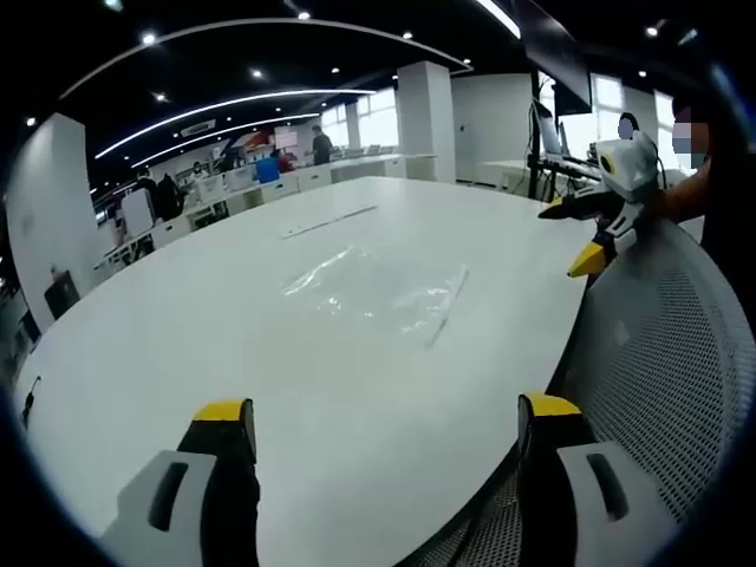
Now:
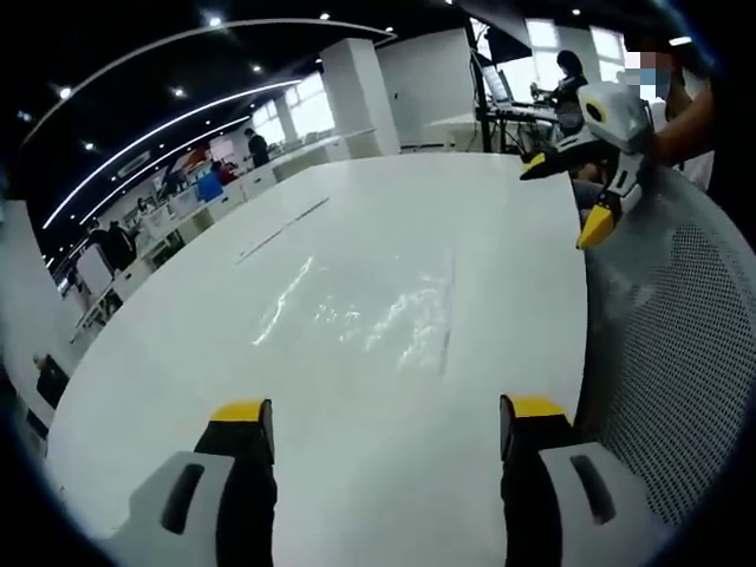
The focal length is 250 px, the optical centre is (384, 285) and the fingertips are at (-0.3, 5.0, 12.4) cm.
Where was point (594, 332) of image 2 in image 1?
[572, 351]
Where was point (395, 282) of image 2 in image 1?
[409, 283]
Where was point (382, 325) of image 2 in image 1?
[386, 315]
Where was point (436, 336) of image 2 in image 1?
[429, 331]
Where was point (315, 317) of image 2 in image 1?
[330, 299]
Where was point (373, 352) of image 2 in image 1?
[371, 338]
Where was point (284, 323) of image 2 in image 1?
[301, 298]
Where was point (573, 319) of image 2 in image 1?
[553, 338]
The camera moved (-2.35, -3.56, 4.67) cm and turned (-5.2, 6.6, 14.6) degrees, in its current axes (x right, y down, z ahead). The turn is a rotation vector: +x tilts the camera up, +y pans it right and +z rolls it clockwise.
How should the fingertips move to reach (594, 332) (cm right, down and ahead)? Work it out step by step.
Same point in image 1: (572, 351)
Lens distortion: too large to triangulate
Estimated depth ≈ 18.2 cm
Right of the camera ≈ 21.2 cm
Down from the camera ≈ 4.8 cm
Offset = (right, down, depth) - fingertips = (21.2, 4.8, 18.2) - (-0.3, 5.0, 12.4) = (21.5, -0.2, 5.8) cm
Between the fingers? no
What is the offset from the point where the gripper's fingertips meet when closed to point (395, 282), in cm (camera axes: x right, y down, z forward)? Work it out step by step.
Same point in image 1: (409, 283)
Lens distortion: small
Corrected for the turn = (409, 283) rotated by (5.2, -6.6, -14.6) degrees = (376, 258)
Shift in y = 258 - 282 = -24 px
Pixels from centre = 258 - 285 = -27 px
Depth = (focal length · move down - pixels from centre · move ahead) / shift = (250 · (-3.56) - (-27) · 4.67) / (-24) = (-890 - (-126.09)) / (-24) = -763.91 / (-24) = 31.8 cm
Right of the camera = (x - centre x) · depth / focal length = (395 - 384) · 31.8 / 250 = 1.4 cm
Down from the camera = (y - centre y) · depth / focal length = (282 - 285) · 31.8 / 250 = -0.4 cm
Offset = (right, down, depth) - fingertips = (1.4, -0.4, 31.8) - (-0.3, 5.0, 12.4) = (1.7, -5.4, 19.4) cm
Between the fingers? no
